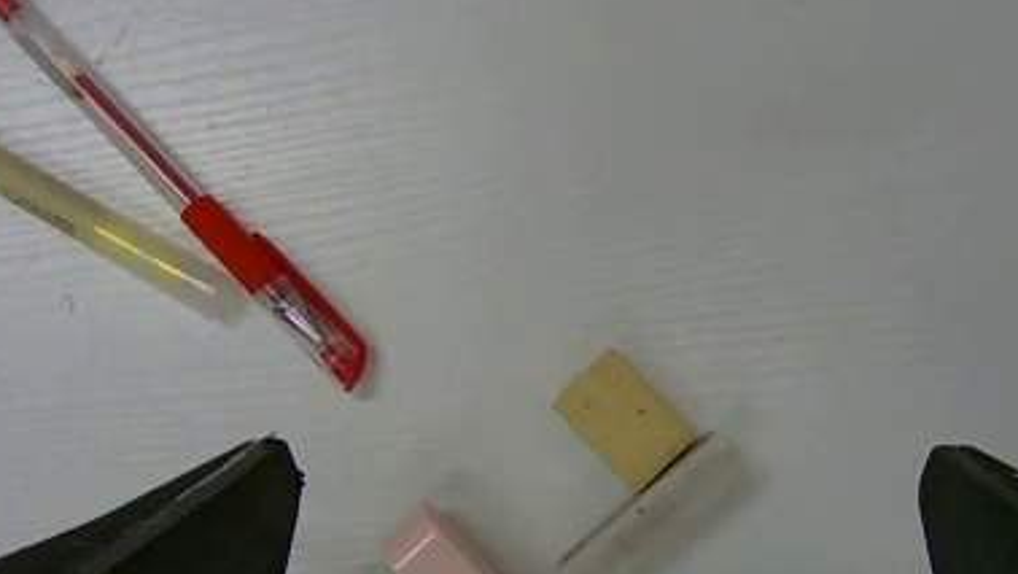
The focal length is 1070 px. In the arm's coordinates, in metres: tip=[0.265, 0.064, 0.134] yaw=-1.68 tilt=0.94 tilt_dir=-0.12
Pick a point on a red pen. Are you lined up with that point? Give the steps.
Red pen: at (249, 254)
Spot straight below the gripper: (599, 443)
Error right in the picture ≈ -0.092 m
Error up in the picture ≈ 0.049 m
Picture right, in the arm's axes = (cos(yaw), sin(yaw)) = (cos(-1.68), sin(-1.68)) = (-0.109, -0.994)
Picture up, in the arm's axes = (-sin(yaw), cos(yaw)) = (0.994, -0.109)
Move = error right · picture right + error up · picture up = -0.092 · (-0.109, -0.994) + 0.049 · (0.994, -0.109) = (0.059, 0.086) m
New position = tip + move = (0.265, 0.064) + (0.059, 0.086) = (0.324, 0.150) m
Length of the move = √(0.059² + 0.086²) = 0.104 m
Lined up (within 0.02 m)? 0.104 ≥ 0.02, so no
